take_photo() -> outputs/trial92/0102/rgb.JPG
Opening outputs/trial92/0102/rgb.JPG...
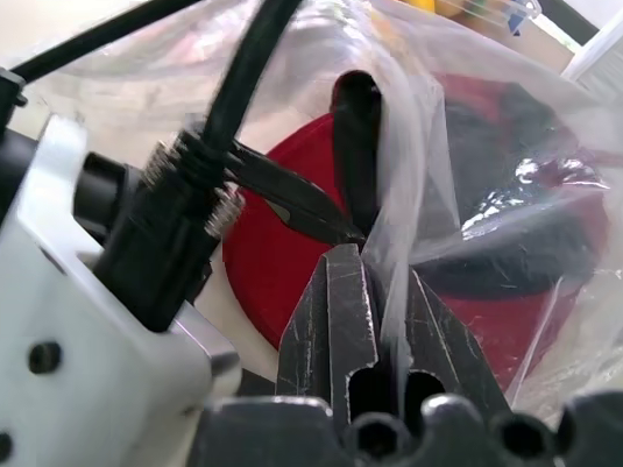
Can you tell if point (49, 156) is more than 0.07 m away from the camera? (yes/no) yes
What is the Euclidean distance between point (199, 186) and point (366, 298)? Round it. Close to 0.04 m.
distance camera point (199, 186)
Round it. I'd estimate 0.09 m.
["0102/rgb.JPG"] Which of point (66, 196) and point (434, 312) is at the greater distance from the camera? Probably point (66, 196).
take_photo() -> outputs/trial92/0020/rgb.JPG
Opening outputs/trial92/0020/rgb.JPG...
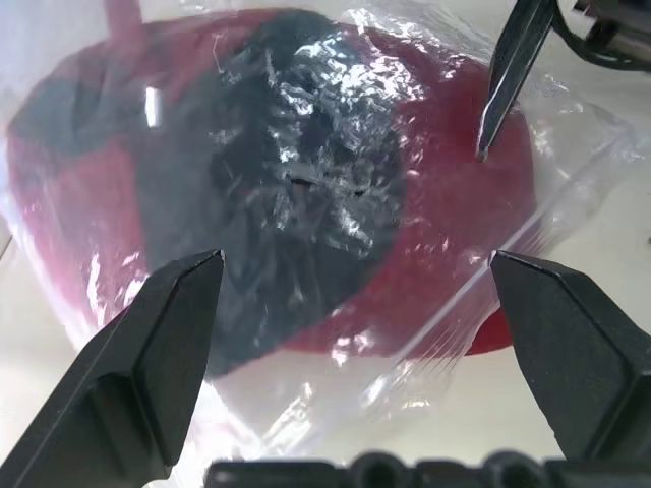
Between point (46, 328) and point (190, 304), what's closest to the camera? Point (190, 304) is the nearer one.
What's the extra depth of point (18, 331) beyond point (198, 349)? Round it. That's about 0.09 m.
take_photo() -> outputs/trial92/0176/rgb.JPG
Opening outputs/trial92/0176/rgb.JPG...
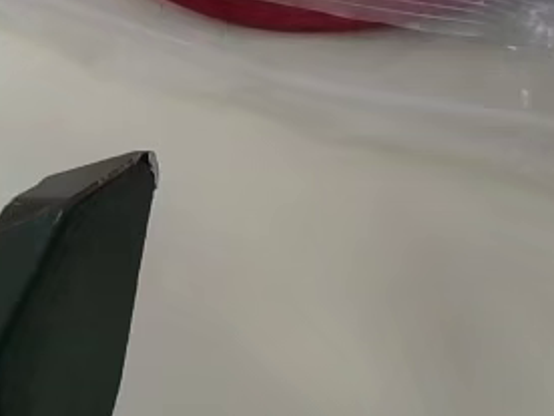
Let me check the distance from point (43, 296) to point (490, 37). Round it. roughly 0.16 m
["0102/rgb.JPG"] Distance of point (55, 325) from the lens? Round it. Roughly 0.08 m.
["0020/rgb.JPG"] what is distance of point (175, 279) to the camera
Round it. About 0.08 m from the camera.
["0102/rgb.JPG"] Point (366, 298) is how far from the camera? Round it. Its depth is about 0.08 m.
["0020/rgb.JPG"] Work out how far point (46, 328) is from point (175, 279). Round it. Looks like 0.14 m.
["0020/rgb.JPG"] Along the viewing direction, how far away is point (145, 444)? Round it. 0.07 m from the camera.
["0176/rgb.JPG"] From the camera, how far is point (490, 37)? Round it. Estimated at 0.21 m.
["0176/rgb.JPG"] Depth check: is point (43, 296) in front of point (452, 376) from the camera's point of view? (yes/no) yes
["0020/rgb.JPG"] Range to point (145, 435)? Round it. Close to 0.07 m.
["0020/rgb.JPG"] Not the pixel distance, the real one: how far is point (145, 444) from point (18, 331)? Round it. Looks like 0.15 m.
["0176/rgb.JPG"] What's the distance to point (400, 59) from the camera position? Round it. The camera is 0.20 m from point (400, 59).
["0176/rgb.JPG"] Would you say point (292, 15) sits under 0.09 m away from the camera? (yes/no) no
